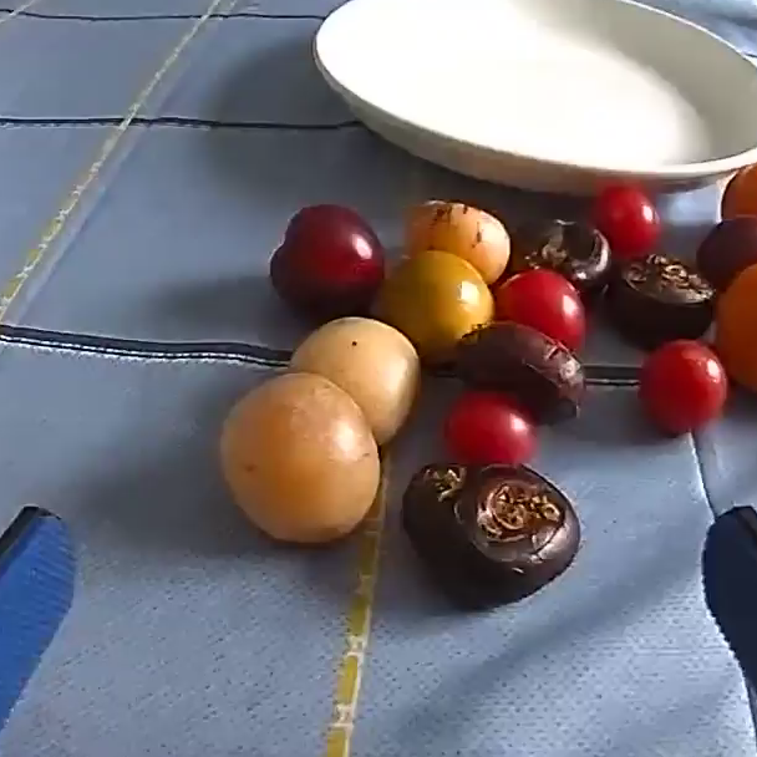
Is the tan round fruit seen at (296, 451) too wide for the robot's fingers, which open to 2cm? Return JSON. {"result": true}
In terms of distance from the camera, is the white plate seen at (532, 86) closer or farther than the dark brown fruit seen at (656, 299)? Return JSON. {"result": "farther"}
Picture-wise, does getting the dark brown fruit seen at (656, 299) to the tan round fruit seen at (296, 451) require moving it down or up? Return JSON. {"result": "down"}
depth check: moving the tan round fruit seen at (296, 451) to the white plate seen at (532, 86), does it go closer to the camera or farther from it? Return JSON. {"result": "farther"}
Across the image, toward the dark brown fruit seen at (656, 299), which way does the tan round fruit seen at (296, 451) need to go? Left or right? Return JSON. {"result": "right"}
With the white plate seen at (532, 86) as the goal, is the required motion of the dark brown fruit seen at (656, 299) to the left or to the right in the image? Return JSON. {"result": "left"}
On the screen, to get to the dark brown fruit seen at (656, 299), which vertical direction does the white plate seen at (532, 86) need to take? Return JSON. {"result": "down"}
